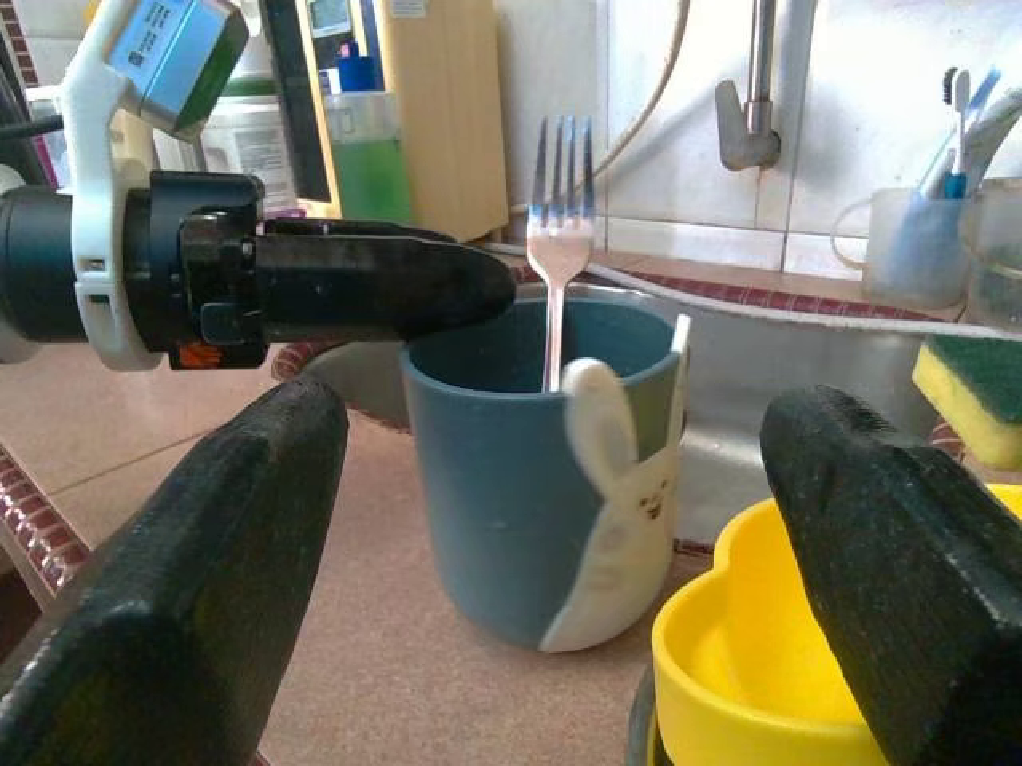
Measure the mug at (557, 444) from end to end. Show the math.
Physical span ≈ 11.2 cm
Edge pixels: (540, 299), (581, 648)
Span in pixels = sqrt((581 - 540)^2 + (648 - 299)^2) = 351 px
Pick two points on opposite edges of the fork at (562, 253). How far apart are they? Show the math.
Physical span ≈ 2.2 cm
Edge pixels: (527, 253), (591, 253)
Span in pixels = 591 - 527 = 64 px
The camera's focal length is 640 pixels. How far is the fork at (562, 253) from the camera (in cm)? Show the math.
Depth = focal length * physical span / span in pixels = 640 * 2.2 / 64 = 22.0 cm
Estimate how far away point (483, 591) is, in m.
0.187
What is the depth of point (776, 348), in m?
0.522
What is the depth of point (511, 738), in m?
0.178
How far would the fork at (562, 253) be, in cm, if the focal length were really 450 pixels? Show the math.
Depth = focal length * physical span / span in pixels = 450 * 2.2 / 64 = 15.5 cm
